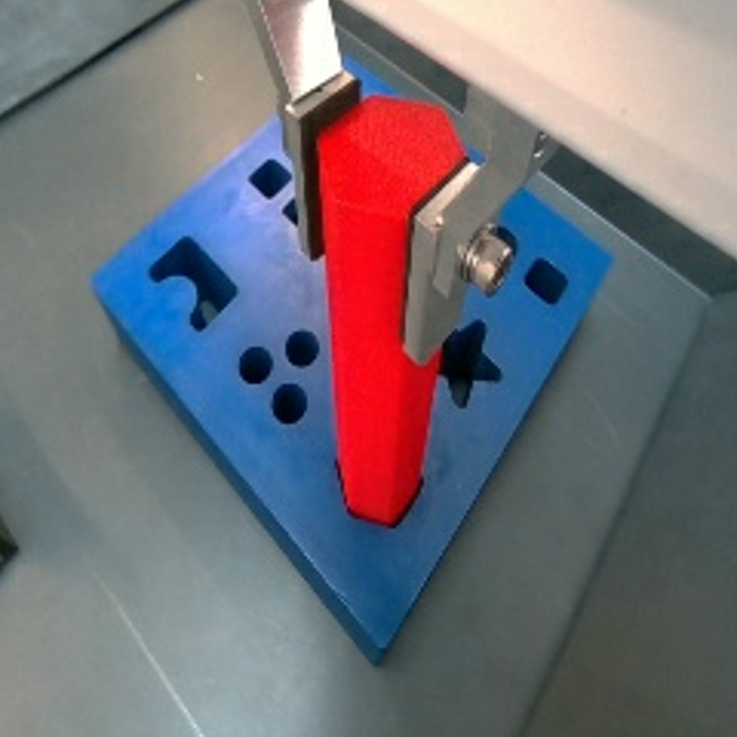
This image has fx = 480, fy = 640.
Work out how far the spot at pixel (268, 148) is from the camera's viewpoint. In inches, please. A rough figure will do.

13

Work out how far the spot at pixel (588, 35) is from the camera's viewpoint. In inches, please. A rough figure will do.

3

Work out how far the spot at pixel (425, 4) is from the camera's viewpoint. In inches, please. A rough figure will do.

3

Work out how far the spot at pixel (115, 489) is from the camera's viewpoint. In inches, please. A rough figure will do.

11

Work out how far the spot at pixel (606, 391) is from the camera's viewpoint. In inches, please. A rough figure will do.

13

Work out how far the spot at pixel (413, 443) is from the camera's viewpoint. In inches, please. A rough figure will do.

8

